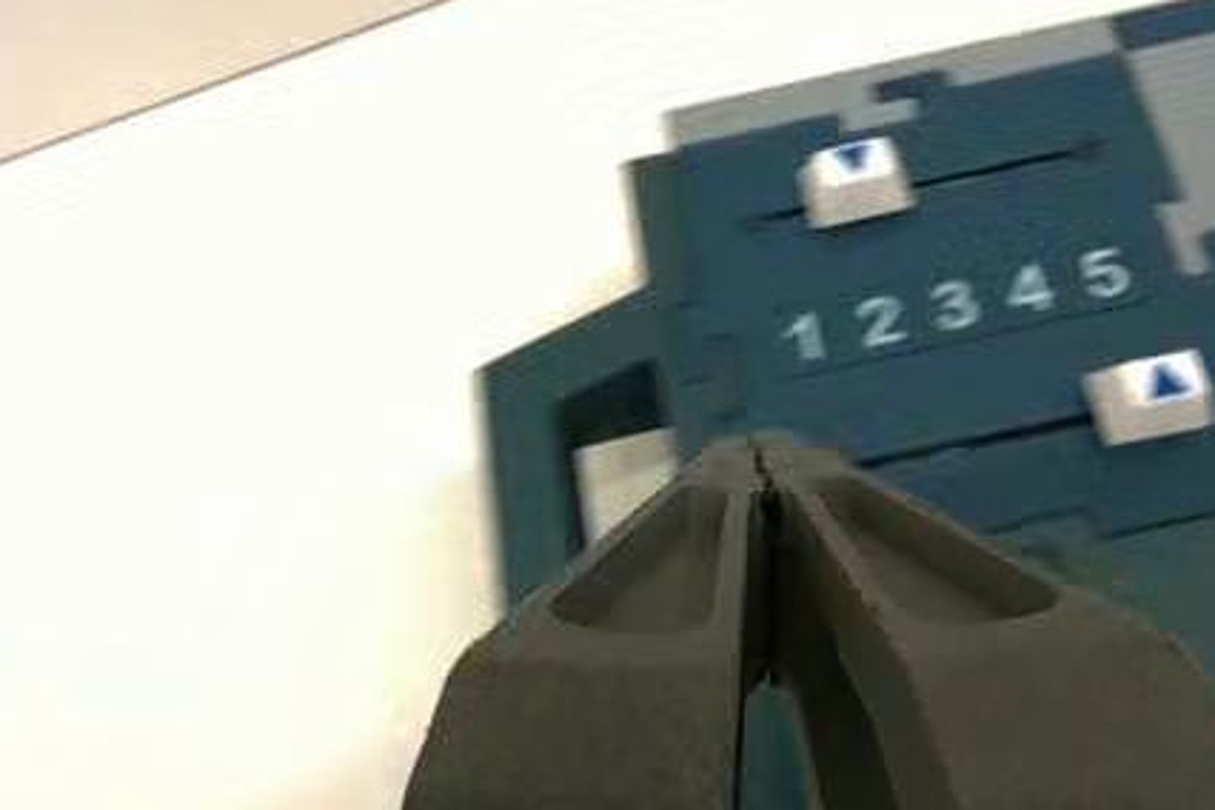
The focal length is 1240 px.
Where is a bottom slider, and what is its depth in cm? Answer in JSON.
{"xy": [1153, 395], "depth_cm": 21.6}
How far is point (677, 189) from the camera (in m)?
0.26
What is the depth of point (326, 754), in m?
0.31
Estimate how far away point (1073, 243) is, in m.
0.25
